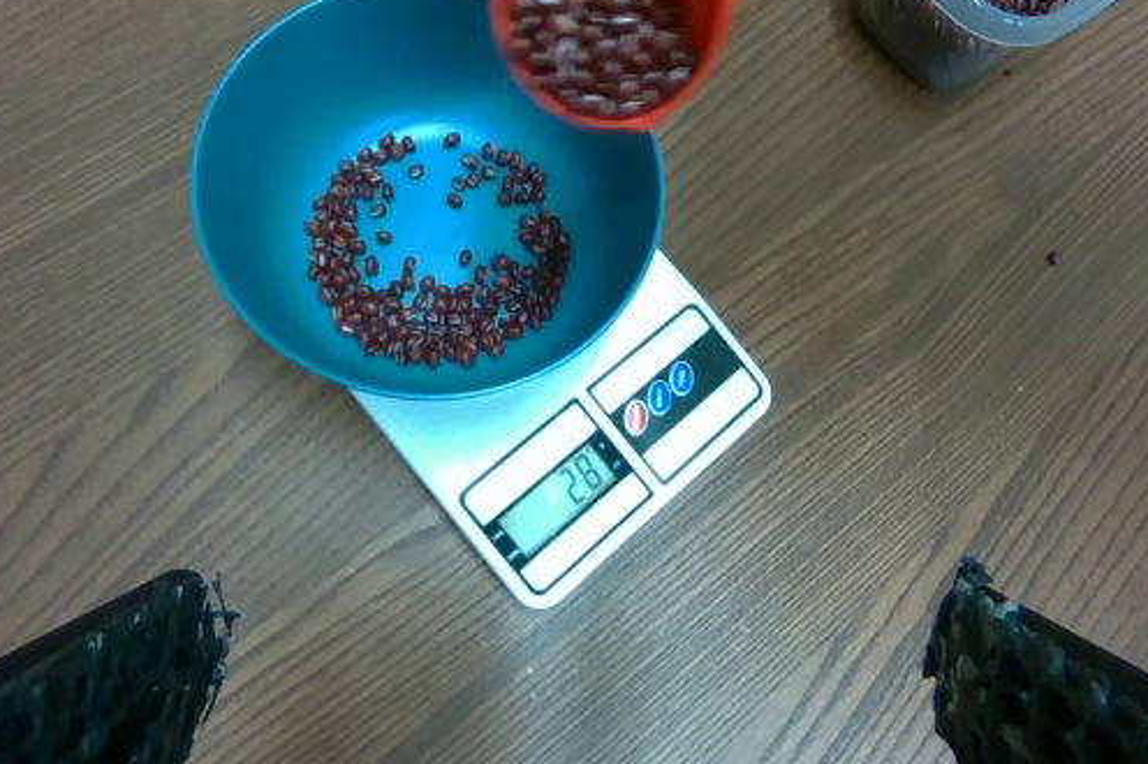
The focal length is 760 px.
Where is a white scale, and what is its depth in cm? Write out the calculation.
Position in the image: (552, 461)
Edges: (445, 507), (703, 300)
Apparent size = √((703 - 445)² + (507 - 300)²) = 331 px
True size ≈ 15.1 cm
Distance = focal length × true size / apparent size = 760 × 15.1 / 331 = 34.7 cm
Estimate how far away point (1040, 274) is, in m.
0.413
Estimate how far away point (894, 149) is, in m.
0.423
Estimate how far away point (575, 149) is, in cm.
32.9
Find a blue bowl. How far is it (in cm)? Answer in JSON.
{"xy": [378, 61], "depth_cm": 31.0}
